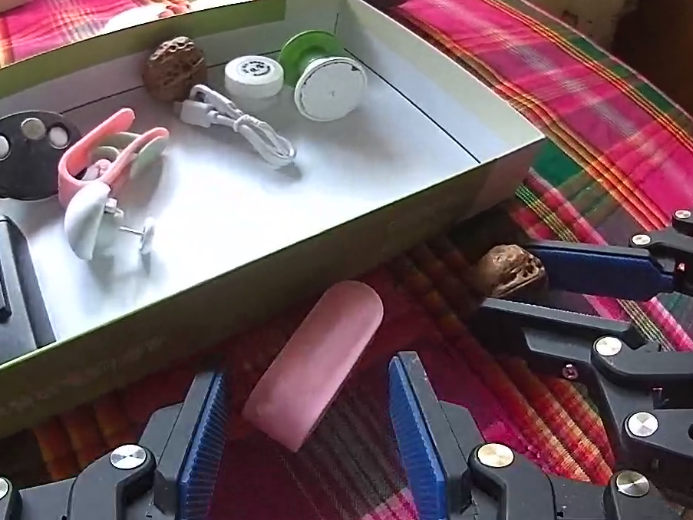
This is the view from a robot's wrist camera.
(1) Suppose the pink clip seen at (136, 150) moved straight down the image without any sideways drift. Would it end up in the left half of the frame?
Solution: yes
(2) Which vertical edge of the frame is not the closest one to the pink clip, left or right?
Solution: right
